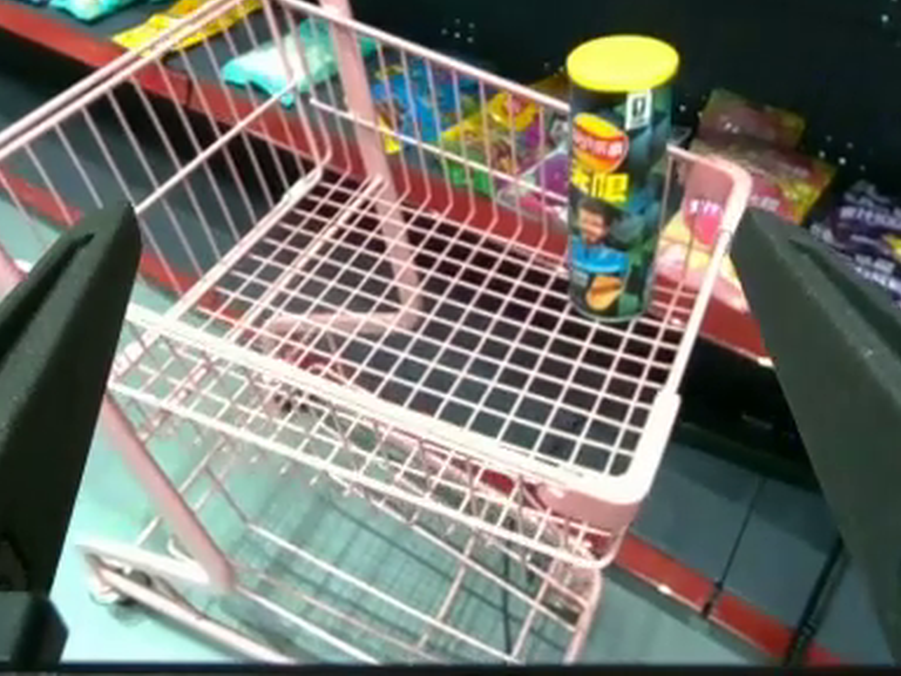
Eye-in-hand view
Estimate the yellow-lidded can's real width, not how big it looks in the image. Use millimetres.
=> ~69 millimeters
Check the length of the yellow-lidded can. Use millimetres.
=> ~219 millimeters
